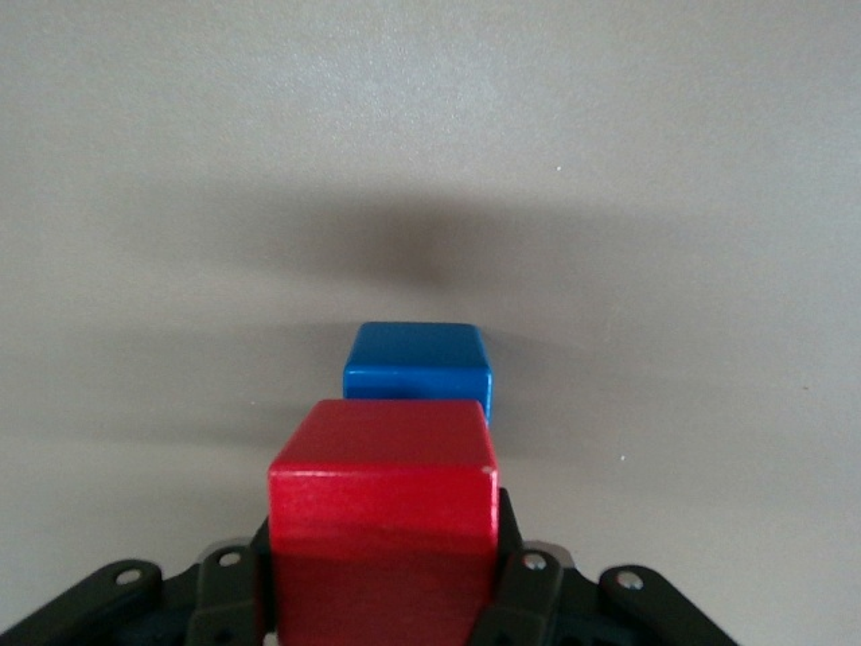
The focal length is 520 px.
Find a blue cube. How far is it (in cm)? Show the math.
Pixel: (416, 372)
Endpoints: (352, 351), (492, 376)
Size in the image = √((492 - 352)² + (376 - 351)²) = 142 px
Physical size ≈ 5.0 cm
Distance from the camera = focal length · physical size / size in the image = 520 · 5.0 / 142 = 18.3 cm
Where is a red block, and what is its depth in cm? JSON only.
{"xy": [384, 517], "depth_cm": 11.9}
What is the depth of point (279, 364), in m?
0.220
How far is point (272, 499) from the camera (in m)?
0.118
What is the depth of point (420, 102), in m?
0.189
